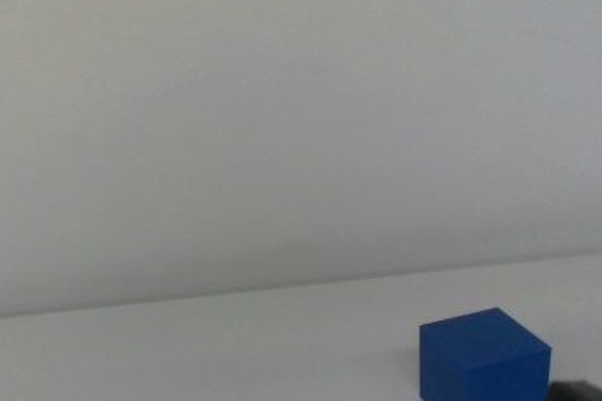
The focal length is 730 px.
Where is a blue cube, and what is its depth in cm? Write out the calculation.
Position in the image: (485, 374)
Edge pixels: (421, 391), (549, 359)
Size in the image = sqrt((549 - 421)^2 + (391 - 359)^2) = 132 px
Actual size ≈ 7.6 cm
Depth = focal length * actual size / size in the image = 730 * 7.6 / 132 = 42.0 cm
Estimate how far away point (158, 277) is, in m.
0.644
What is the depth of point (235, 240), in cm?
63.3
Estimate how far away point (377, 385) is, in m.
0.465
